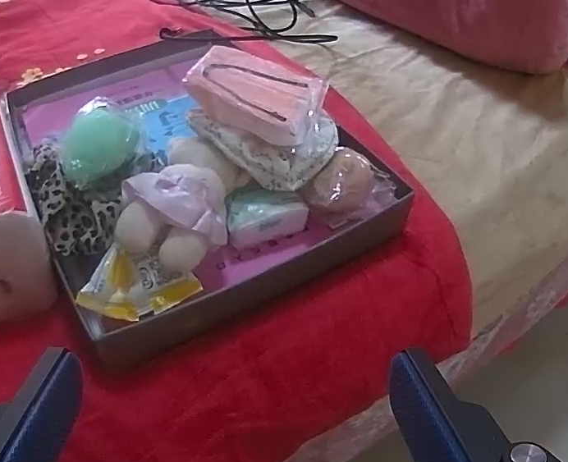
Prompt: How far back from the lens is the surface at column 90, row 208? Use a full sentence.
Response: Seen from the camera, the surface at column 90, row 208 lies at a depth of 286mm.

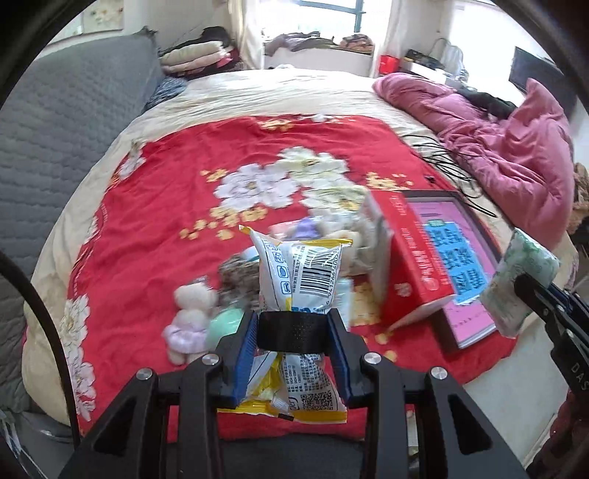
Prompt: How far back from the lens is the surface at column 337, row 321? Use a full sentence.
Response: Seen from the camera, the surface at column 337, row 321 lies at a depth of 99mm.

